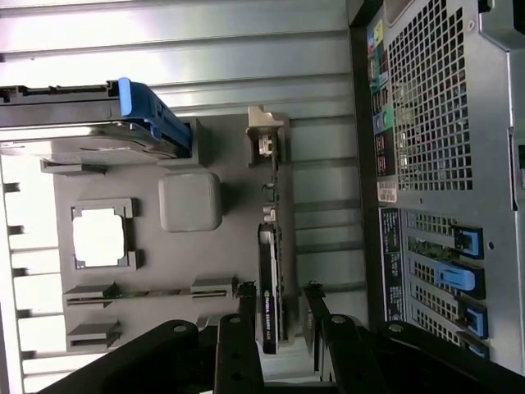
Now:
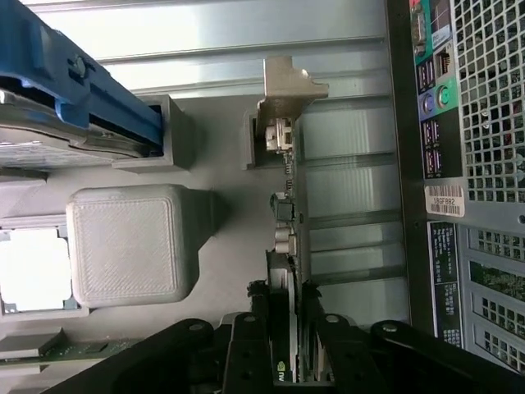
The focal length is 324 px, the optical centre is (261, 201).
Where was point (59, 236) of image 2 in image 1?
[115, 214]
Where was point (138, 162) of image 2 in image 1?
[175, 161]
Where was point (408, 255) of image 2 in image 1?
[364, 232]
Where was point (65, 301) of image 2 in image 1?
[119, 260]
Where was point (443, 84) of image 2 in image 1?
[385, 111]
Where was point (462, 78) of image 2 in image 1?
[394, 108]
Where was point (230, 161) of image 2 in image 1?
[236, 161]
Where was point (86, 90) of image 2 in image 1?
[162, 120]
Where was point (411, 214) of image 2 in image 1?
[367, 202]
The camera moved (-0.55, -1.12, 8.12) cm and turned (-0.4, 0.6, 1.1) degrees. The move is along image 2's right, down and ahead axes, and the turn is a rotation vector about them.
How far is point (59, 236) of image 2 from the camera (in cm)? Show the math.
Same point in image 1: (115, 214)
Lens distortion: small
With the camera's turn undone = (115, 214) rotated by (0.4, -0.6, -1.1) degrees = (111, 215)
Parallax in x = 111 − 59 = 52 px
Pixels from centre = 111 − 261 = -150 px
Depth = (focal length × move right − pixels from centre × move ahead) / parallax = (324 × (-0.55) − (-150) × 8.12) / 52 = (-178.2 − (-1218)) / 52 = 1039.8 / 52 = 20.0 cm
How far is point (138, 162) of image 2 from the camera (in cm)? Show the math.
Same point in image 1: (175, 161)
Lens distortion: small
With the camera's turn undone = (175, 161) rotated by (0.4, -0.6, -1.1) degrees = (171, 160)
Parallax in x = 171 − 138 = 33 px
Pixels from centre = 171 − 261 = -90 px
Depth = (focal length × move right − pixels from centre × move ahead) / parallax = (324 × (-0.55) − (-90) × 8.12) / 33 = (-178.2 − (-730.8)) / 33 = 552.6 / 33 = 16.7 cm
